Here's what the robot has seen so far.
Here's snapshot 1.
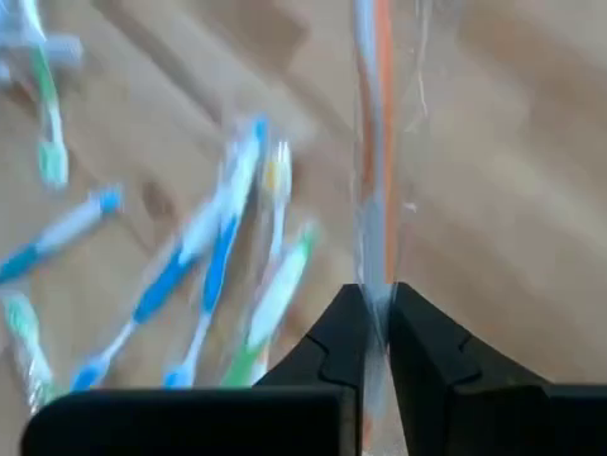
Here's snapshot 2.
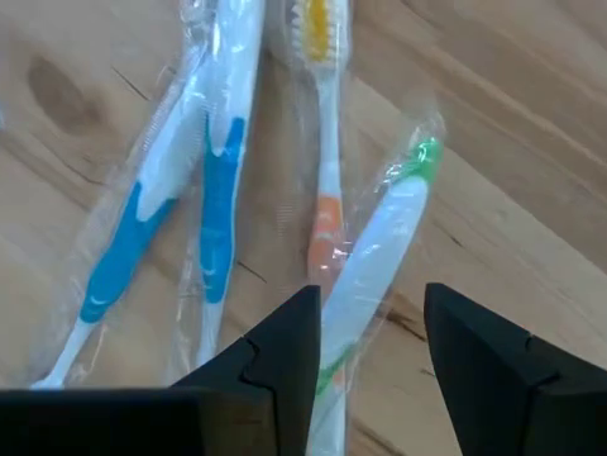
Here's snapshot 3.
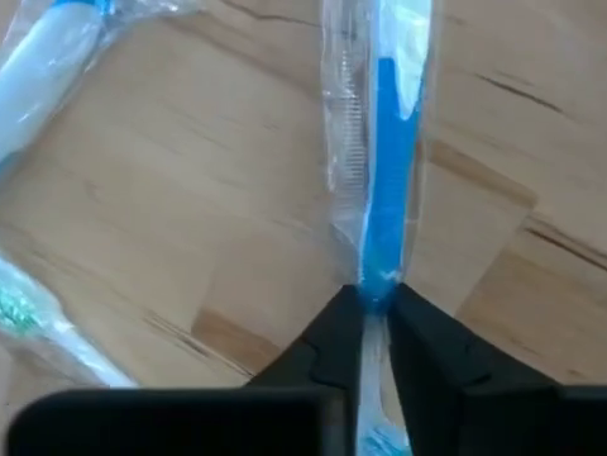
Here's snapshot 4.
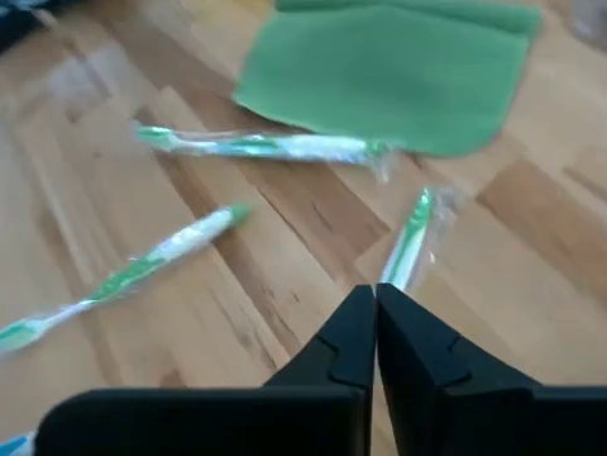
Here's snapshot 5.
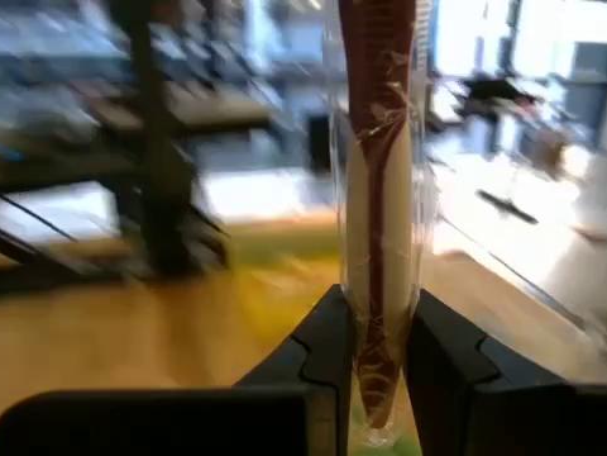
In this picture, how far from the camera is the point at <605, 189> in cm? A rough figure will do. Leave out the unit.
345
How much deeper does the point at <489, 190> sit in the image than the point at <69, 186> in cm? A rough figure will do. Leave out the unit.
252
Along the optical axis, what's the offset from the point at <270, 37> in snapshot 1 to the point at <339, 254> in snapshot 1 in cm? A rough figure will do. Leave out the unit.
-4
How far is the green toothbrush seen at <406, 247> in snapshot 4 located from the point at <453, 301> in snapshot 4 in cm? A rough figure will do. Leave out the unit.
4
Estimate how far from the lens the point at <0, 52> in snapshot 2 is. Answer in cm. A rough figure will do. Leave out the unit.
15
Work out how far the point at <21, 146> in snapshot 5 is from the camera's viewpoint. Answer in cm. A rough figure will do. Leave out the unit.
93
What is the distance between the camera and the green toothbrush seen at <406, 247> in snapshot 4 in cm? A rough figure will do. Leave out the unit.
22
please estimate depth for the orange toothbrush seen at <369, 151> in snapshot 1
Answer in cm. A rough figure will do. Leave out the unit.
23
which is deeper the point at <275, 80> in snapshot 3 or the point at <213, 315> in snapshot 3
point at <213, 315> in snapshot 3
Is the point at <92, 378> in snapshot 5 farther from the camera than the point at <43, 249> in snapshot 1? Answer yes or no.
Yes.
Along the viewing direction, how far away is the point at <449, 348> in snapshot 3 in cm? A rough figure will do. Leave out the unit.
7
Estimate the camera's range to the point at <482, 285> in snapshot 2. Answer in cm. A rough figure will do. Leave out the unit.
12
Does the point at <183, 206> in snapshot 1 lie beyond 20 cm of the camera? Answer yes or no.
Yes.
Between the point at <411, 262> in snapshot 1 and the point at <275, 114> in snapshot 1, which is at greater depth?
point at <275, 114> in snapshot 1
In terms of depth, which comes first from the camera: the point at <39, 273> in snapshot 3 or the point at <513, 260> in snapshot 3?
point at <513, 260> in snapshot 3
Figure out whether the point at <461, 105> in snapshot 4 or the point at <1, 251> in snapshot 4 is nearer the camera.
point at <461, 105> in snapshot 4
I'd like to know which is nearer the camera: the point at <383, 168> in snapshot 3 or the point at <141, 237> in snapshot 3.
point at <383, 168> in snapshot 3
